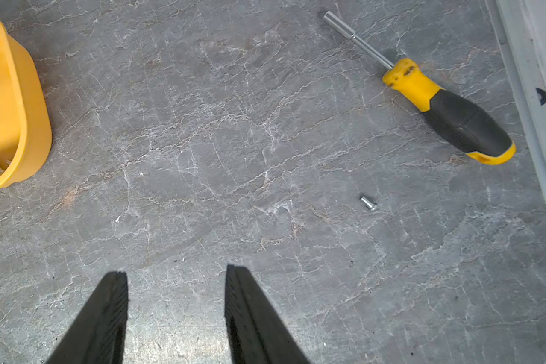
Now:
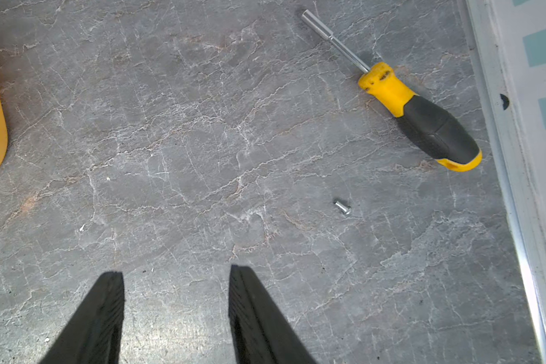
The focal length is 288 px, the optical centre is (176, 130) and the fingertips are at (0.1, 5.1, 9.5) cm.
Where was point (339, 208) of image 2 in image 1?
[364, 203]
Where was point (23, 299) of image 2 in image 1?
[65, 284]
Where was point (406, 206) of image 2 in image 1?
[436, 200]
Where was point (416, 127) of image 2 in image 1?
[443, 121]
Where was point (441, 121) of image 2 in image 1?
[469, 114]
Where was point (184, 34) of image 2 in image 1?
[211, 38]
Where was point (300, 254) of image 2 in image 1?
[328, 247]
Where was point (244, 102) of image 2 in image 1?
[269, 101]
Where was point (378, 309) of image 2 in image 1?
[410, 304]
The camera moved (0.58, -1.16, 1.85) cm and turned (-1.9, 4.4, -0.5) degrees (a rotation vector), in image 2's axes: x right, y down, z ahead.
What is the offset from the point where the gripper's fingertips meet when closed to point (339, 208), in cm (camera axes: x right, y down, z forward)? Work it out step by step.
Same point in image 1: (364, 203)
Lens distortion: small
Corrected for the turn = (364, 203) rotated by (1.9, -4.4, 0.5) degrees = (332, 191)
Disparity in y = 191 − 208 = -17 px
Pixels from centre = 191 − 130 = 61 px
Depth = (focal length × move down − pixels from centre × move ahead) / disparity = (288 × (-1.16) − 61 × 1.85) / (-17) = (-334.08 − 112.85) / (-17) = -446.93 / (-17) = 26.3 cm
Right of the camera ≈ 15.0 cm
Down from the camera ≈ 6.7 cm
Offset = (right, down, depth) − fingertips = (15.0, 6.7, 26.3) − (0.1, 5.1, 9.5) = (14.9, 1.6, 16.8) cm
Between the fingers? no
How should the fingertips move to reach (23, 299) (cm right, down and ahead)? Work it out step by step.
Same point in image 1: (65, 284)
Lens distortion: small
Corrected for the turn = (65, 284) rotated by (1.9, -4.4, 0.5) degrees = (40, 276)
Disparity in y = 276 − 299 = -23 px
Pixels from centre = 276 − 130 = 146 px
Depth = (focal length × move down − pixels from centre × move ahead) / disparity = (288 × (-1.16) − 146 × 1.85) / (-23) = (-334.08 − 270.1) / (-23) = -604.18 / (-23) = 26.3 cm
Right of the camera ≈ -14.0 cm
Down from the camera ≈ 14.5 cm
Offset = (right, down, depth) − fingertips = (-14.0, 14.5, 26.3) − (0.1, 5.1, 9.5) = (-14.1, 9.4, 16.8) cm
Between the fingers? no
